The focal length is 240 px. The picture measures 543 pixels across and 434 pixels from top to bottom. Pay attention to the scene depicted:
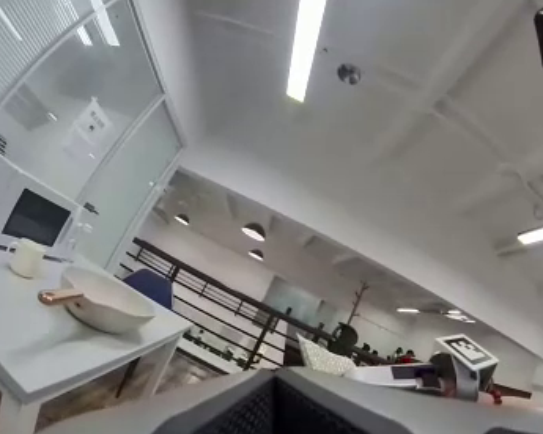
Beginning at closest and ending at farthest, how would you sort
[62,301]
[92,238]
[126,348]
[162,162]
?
1. [62,301]
2. [126,348]
3. [92,238]
4. [162,162]

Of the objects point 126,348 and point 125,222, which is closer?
point 126,348

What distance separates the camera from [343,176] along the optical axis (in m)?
3.26

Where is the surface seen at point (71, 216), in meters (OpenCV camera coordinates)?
(-0.817, -0.027, 0.799)

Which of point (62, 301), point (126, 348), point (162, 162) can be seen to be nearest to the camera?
point (62, 301)

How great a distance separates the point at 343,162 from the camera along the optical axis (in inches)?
130.92

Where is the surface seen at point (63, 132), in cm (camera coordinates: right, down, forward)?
(-151.4, -67.5, 138.8)

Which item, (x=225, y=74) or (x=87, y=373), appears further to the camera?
(x=225, y=74)

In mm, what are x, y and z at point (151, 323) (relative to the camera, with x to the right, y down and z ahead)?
(-456, 395, 777)

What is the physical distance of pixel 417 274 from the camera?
2.88 m

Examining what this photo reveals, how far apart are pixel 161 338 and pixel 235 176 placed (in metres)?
2.66

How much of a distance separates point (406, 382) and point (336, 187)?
3.16 metres

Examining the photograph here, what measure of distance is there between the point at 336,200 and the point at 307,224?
52.5 cm

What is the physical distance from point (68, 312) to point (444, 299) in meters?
3.88

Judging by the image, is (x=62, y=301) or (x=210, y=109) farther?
(x=210, y=109)

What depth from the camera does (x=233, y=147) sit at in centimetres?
331.5

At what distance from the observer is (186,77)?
2.43 m

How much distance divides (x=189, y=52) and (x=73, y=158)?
161.9 centimetres

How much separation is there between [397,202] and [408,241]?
580 mm

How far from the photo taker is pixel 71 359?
1.023 ft

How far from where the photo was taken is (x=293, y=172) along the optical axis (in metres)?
3.24

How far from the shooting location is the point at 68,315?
461 millimetres

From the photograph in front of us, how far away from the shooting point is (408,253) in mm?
2972
